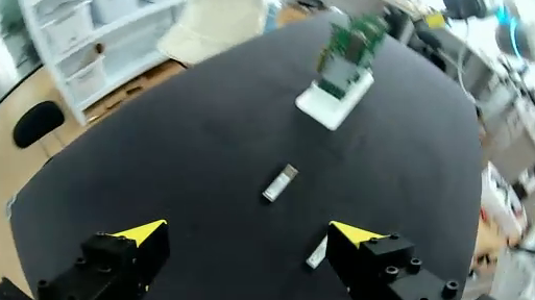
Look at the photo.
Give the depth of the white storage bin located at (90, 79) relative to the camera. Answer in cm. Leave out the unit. 111.3
